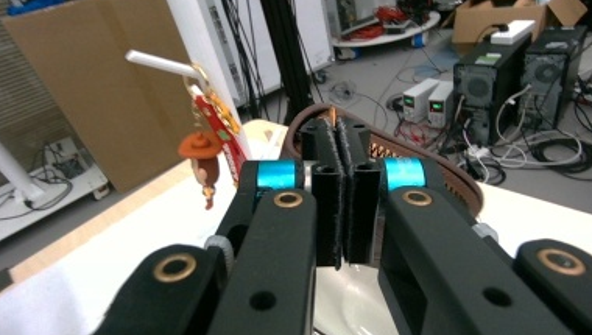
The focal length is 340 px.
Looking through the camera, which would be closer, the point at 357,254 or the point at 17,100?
the point at 357,254

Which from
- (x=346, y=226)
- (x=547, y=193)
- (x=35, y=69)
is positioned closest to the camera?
(x=346, y=226)

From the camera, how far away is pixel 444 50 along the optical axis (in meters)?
2.32

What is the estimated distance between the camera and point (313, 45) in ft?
7.80

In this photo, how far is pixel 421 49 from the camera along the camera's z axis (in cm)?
245.8

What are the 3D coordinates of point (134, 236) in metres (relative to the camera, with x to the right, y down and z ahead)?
(-0.198, 0.084, 0.421)

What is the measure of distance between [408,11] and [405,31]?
242 mm

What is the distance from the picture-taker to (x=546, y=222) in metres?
0.31

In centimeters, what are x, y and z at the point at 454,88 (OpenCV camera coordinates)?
(64.3, -32.3, 135.2)

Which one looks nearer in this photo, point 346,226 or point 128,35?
point 346,226

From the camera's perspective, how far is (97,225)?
48.6 cm

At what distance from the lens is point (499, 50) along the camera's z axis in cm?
129.0

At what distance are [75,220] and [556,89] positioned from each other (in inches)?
86.28

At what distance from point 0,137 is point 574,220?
2405 millimetres

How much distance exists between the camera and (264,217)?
0.225ft

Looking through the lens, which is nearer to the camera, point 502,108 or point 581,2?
point 502,108

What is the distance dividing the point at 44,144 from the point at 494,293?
2.42 metres

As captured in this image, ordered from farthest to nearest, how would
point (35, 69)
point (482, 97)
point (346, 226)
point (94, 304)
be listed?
point (35, 69) > point (482, 97) > point (94, 304) > point (346, 226)

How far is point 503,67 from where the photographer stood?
1.23 m

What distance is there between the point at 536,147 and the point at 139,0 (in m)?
1.80

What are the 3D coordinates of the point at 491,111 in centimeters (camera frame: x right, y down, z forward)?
(76.4, -21.9, 129.4)

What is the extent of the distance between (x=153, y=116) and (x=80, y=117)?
31.8cm

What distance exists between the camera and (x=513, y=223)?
0.32 meters
